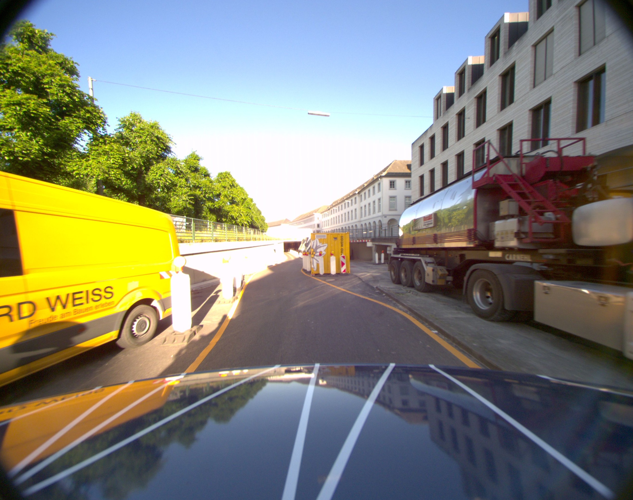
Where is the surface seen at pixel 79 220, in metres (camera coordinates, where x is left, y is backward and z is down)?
(3.29, -3.06, -0.44)

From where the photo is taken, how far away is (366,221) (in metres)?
51.6

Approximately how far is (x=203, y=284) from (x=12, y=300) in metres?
9.48

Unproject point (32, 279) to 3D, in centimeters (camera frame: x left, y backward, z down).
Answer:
(322, -251, 30)

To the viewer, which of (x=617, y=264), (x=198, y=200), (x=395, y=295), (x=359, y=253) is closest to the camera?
(x=617, y=264)

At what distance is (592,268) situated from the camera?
10.1 feet

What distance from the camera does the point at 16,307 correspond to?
7.65ft

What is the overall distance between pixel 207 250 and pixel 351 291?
8.12 metres

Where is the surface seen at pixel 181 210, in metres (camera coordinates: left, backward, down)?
(18.35, -29.86, -5.59)

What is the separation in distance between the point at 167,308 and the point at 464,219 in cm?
648

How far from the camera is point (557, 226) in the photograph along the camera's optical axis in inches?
144

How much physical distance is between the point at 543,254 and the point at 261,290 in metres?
8.88

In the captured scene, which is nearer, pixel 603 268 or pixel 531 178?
pixel 603 268

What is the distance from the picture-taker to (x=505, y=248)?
13.0 ft

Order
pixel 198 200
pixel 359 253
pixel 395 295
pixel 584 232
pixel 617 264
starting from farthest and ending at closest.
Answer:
pixel 359 253 > pixel 198 200 > pixel 395 295 > pixel 584 232 > pixel 617 264

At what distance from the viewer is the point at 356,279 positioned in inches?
483

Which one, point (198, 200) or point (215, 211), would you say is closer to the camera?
point (198, 200)

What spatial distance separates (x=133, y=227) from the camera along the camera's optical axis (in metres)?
3.90

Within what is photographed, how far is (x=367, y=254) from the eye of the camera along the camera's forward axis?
114 ft

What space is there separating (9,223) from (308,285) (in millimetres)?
9078

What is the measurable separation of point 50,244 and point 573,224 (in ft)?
24.3

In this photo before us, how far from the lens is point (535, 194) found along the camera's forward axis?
13.1 ft

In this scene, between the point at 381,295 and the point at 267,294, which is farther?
the point at 267,294
